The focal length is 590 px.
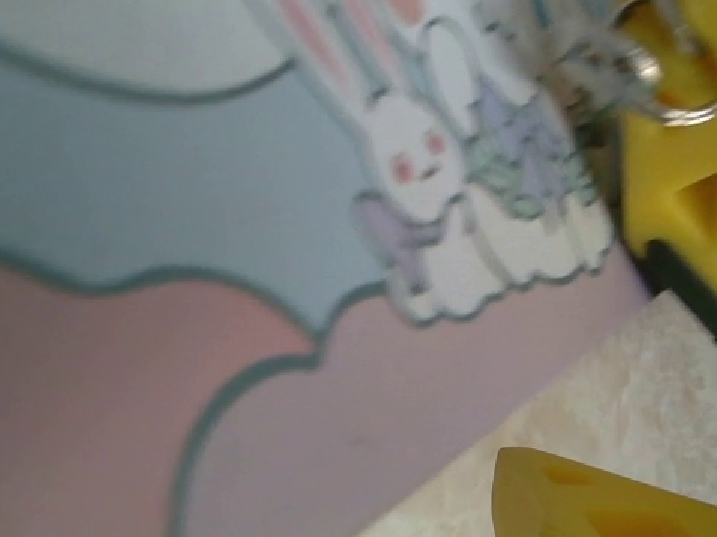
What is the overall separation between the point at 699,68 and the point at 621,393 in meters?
0.265

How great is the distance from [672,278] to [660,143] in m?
0.024

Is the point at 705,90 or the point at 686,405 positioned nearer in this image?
the point at 705,90

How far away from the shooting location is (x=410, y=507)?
0.502 ft

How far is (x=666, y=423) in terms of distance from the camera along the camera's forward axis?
34.0cm

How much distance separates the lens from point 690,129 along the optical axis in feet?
0.217

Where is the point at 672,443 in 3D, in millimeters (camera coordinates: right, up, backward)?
(183, -102, -342)

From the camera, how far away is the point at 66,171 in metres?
0.035

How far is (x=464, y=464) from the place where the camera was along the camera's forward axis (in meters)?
0.176

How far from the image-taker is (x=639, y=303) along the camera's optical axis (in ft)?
0.284

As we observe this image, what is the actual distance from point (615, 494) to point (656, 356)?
0.321 m

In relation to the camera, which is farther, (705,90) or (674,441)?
(674,441)

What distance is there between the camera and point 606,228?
82 mm

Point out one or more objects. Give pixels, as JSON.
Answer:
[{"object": "thin metal ring", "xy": [681, 104]}]

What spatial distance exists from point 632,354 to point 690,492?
100 mm

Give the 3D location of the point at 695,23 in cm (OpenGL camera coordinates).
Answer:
(3.4, 2.5, -5.9)

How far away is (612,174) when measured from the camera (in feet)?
0.271

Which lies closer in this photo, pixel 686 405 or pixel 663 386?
pixel 663 386
